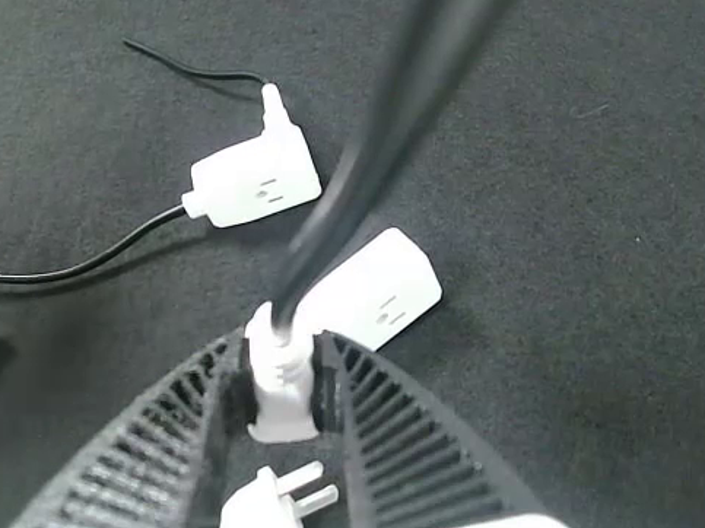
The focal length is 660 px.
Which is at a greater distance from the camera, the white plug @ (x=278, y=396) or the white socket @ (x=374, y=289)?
white socket

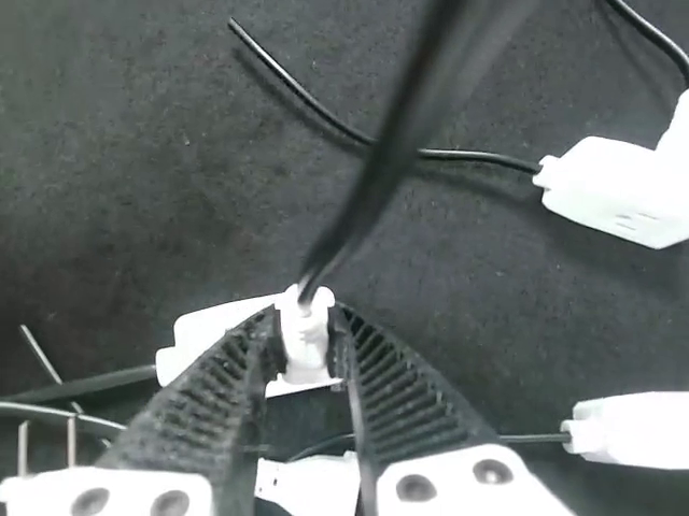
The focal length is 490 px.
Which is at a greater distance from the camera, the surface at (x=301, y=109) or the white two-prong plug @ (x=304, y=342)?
surface at (x=301, y=109)

